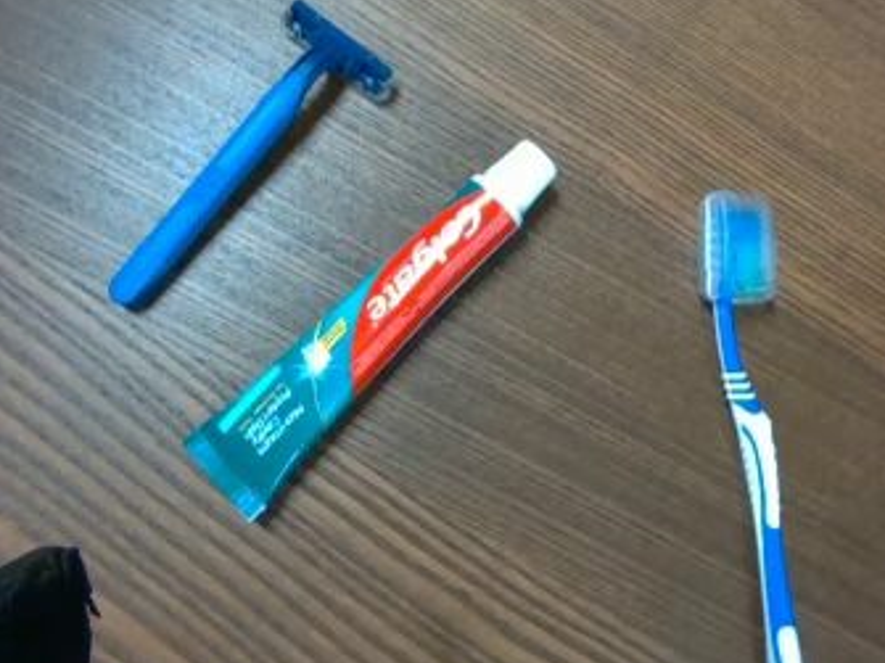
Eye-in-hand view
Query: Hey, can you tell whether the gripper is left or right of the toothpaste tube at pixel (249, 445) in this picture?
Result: Right
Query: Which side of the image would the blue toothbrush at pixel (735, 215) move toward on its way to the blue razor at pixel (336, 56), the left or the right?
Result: Left
